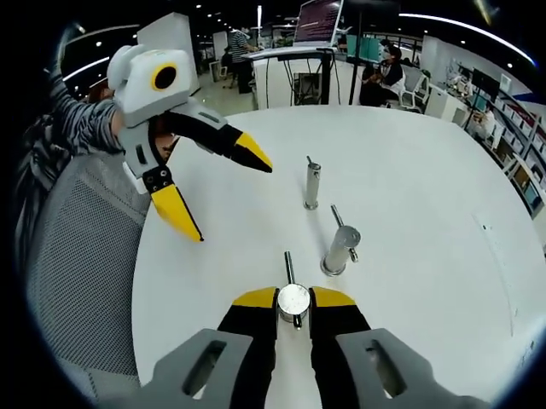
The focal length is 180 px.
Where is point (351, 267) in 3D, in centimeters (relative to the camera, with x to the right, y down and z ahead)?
(7.0, 6.2, 17.4)

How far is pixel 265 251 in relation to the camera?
190mm

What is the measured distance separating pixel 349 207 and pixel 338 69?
76.42 inches

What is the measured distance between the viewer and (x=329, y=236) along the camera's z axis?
19.8 centimetres

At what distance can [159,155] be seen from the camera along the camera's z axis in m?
0.12

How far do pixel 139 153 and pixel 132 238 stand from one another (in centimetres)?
17.9

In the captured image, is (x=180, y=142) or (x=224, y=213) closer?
(x=224, y=213)

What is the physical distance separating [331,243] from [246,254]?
3.67 inches

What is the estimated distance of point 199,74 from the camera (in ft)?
11.03

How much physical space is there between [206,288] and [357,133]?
39.0 cm

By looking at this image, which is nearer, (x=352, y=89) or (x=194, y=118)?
(x=194, y=118)

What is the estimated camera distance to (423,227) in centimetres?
19.5

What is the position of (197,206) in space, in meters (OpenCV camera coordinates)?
(-0.121, -0.003, 0.233)

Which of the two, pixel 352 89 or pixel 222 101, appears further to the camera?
pixel 222 101

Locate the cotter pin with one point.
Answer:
(288,265)

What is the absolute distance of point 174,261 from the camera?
0.18 metres

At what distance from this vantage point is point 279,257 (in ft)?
0.61

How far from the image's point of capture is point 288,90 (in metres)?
1.60
